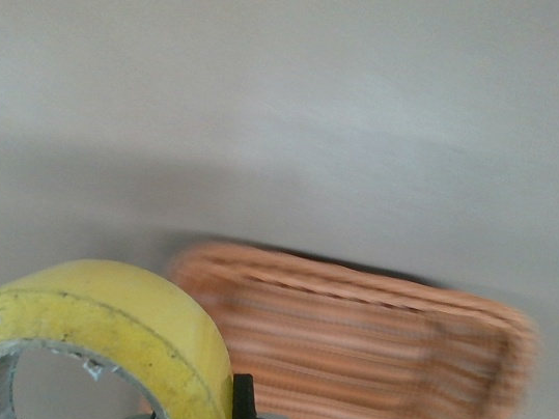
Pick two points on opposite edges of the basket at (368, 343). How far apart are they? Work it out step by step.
Real size ≈ 24.3 cm
Opposite edges: (172, 270), (512, 416)
Apparent size = √((512 - 172)² + (416 - 270)²) = 370 px
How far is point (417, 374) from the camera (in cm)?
32.0
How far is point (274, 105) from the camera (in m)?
0.28
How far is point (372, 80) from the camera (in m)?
0.27
